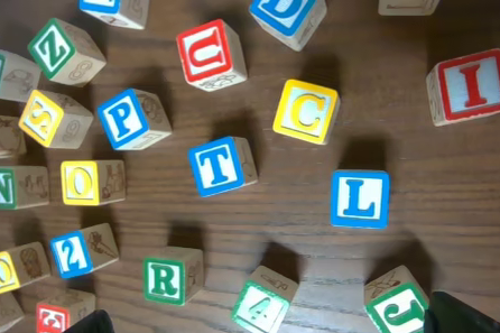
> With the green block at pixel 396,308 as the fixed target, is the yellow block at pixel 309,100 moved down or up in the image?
down
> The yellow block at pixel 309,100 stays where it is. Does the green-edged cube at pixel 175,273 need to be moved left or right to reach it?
right
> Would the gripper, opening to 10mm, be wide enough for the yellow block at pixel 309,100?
No.
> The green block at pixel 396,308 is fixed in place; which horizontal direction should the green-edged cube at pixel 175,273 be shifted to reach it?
right
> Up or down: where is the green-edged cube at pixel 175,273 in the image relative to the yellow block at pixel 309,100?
down
